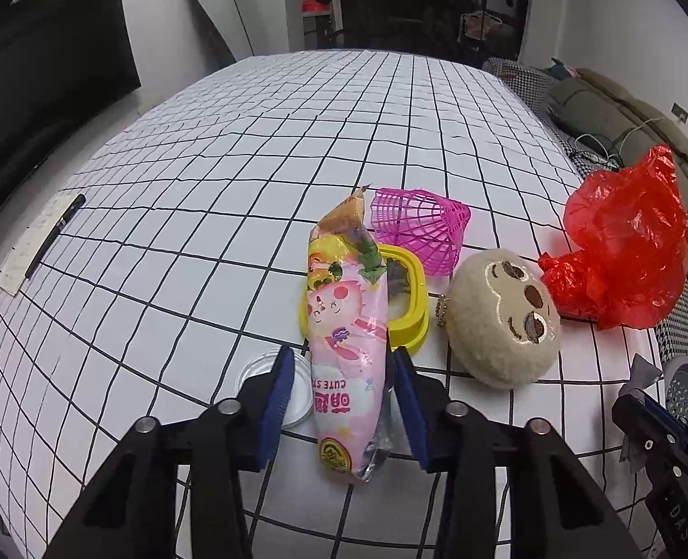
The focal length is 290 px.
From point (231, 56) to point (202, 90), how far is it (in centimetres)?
177.9

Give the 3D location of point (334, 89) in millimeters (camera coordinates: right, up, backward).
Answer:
(-15, 318, -409)

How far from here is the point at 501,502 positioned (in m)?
0.09

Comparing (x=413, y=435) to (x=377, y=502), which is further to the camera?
(x=377, y=502)

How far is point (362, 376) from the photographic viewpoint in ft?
0.32

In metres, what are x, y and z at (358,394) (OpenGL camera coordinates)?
(0.005, -0.040, -0.094)

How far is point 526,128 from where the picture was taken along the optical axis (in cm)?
34.4

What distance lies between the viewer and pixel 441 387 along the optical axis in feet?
0.29

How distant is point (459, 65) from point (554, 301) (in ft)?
2.72

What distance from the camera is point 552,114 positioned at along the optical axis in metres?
1.13

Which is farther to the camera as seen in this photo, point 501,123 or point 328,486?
point 501,123

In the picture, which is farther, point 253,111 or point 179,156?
point 253,111

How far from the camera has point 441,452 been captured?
0.06 m

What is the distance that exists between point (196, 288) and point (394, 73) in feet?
1.93

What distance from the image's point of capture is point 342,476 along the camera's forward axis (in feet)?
0.36

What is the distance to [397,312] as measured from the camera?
0.459 ft

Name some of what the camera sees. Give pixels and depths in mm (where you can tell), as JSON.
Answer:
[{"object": "pink snack wrapper", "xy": [343, 323], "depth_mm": 102}, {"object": "checked table", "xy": [179, 211], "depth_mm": 225}, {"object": "pink mesh cone", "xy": [418, 225]}, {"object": "white round lid", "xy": [300, 393], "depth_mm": 132}, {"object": "yellow ring-shaped box", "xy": [416, 295]}]

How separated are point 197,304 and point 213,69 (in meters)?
2.22
